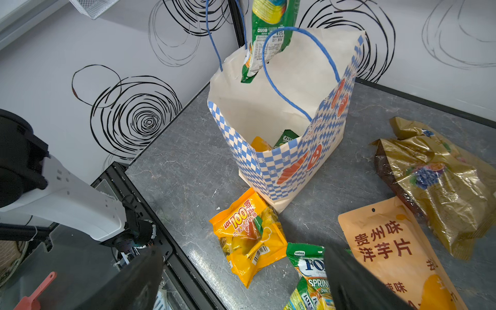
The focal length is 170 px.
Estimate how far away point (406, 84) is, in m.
0.52
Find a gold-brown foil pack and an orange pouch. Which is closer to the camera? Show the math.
Gold-brown foil pack: pixel (441, 181), depth ≈ 34.8 cm
Orange pouch: pixel (247, 225), depth ≈ 38.8 cm
Comparison: 34.8 < 38.8
Answer: gold-brown foil pack
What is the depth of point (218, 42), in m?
0.74
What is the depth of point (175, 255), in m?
0.46
